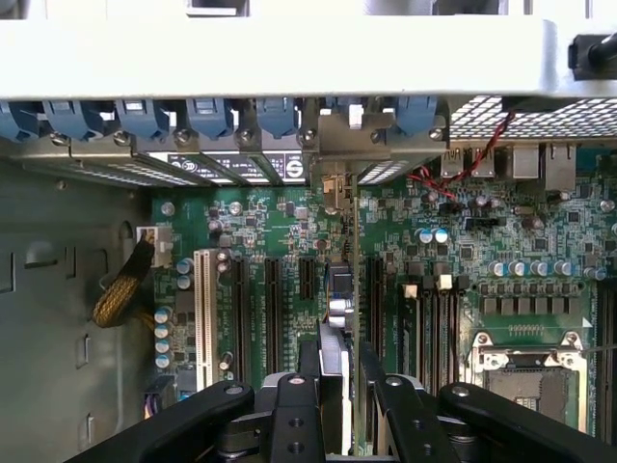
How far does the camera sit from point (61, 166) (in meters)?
0.136

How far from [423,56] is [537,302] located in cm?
20.1

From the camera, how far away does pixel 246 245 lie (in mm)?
233

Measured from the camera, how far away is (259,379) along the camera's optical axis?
0.770ft

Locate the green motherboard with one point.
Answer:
[290,222]

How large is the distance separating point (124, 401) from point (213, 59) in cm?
20.4

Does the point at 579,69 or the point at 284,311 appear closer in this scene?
the point at 579,69

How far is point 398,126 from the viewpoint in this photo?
0.116m

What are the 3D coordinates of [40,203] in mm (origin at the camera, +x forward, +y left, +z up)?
(147, 105, 13)

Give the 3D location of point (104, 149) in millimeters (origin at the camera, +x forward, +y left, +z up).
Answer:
(122, 66, 28)

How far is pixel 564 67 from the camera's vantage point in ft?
0.266

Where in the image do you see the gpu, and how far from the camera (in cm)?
[337, 300], 14.6 cm

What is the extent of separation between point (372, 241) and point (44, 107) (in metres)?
0.175

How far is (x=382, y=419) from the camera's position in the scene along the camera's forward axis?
0.302 feet

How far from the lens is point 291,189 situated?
0.232m

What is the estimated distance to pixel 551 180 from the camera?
0.201 meters

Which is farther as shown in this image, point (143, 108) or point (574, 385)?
point (574, 385)

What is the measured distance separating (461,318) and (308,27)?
20.5 cm

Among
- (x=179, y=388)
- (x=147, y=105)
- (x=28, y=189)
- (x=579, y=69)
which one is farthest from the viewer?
(x=179, y=388)
